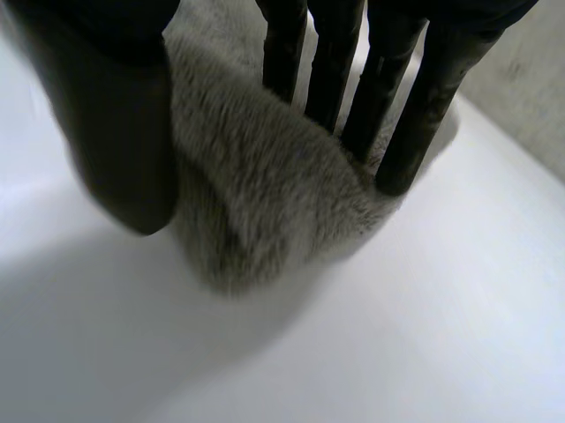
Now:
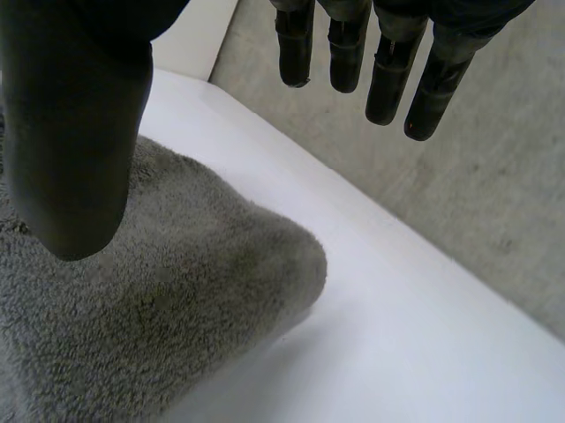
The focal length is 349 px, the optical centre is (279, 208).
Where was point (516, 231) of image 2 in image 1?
[528, 53]
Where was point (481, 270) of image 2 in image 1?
[481, 101]
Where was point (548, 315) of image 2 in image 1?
[538, 145]
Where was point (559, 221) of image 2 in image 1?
out of view
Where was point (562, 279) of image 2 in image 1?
[564, 106]
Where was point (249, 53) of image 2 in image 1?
out of view
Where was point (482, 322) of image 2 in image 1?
[471, 137]
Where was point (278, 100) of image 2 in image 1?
out of view
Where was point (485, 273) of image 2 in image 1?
[484, 103]
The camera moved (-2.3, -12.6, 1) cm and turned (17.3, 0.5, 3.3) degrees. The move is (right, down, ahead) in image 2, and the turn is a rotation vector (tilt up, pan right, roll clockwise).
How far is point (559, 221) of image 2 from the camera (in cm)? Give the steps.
In image 1: out of view, so can't triangulate
Depth by eye ≈ 52.4 cm
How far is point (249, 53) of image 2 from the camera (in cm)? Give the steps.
In image 1: out of view, so can't triangulate
Depth by eye ≈ 85.6 cm
